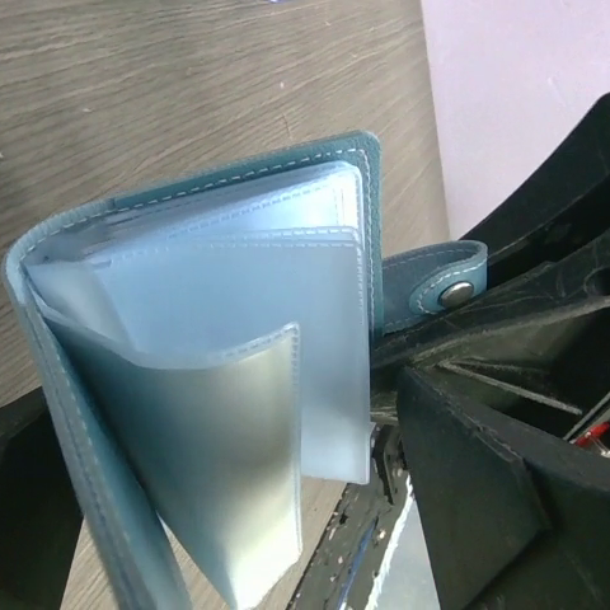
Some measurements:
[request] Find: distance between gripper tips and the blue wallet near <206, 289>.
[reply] 5.2 centimetres, roughly.
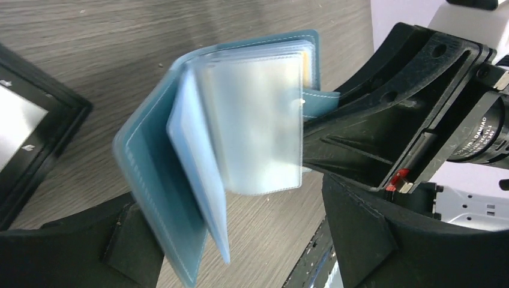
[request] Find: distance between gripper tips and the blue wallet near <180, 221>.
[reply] 4.9 centimetres, roughly.
